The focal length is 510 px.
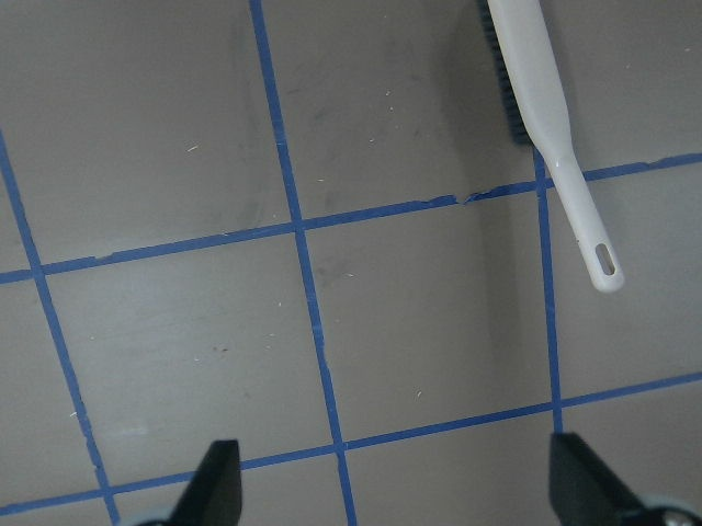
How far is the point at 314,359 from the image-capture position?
1.667 feet

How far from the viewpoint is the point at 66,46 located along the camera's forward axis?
42.5cm

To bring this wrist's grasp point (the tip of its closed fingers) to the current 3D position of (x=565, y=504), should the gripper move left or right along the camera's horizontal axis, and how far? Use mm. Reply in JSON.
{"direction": "right", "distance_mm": 44}

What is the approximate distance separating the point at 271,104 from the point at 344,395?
0.29 meters

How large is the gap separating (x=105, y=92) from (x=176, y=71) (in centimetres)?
6.3

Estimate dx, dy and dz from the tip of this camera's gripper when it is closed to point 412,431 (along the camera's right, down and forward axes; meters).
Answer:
(0.052, 0.118, 0.376)

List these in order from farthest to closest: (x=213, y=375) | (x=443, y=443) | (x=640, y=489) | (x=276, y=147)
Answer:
(x=640, y=489) > (x=443, y=443) > (x=213, y=375) > (x=276, y=147)

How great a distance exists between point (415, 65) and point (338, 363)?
0.29 m

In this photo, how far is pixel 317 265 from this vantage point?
0.49m

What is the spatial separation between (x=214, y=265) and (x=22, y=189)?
17.8cm

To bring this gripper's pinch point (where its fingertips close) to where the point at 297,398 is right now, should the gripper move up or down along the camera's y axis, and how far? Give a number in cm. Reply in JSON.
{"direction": "down", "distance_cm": 7.8}

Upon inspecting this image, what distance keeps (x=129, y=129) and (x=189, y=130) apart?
51 millimetres

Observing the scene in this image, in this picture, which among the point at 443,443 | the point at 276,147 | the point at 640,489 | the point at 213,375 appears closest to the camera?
the point at 276,147

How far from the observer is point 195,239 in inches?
18.54

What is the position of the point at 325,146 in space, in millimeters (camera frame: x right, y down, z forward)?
(-25, -108, 461)

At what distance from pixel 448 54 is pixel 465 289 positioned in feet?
0.72

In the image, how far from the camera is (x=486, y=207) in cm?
48.7

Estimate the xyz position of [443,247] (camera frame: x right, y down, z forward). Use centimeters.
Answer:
(8.8, -1.7, 49.2)

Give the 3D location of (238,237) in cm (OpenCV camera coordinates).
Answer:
(-10.6, -2.6, 47.4)

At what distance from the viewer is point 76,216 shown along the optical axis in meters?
0.46

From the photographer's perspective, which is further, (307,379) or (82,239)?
(307,379)

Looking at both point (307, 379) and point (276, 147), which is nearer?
point (276, 147)

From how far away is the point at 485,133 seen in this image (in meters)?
0.47

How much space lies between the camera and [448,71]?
0.46 meters

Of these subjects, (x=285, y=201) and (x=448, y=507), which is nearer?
(x=285, y=201)

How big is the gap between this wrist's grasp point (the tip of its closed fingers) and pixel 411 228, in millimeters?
341

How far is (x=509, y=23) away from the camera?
0.41 m
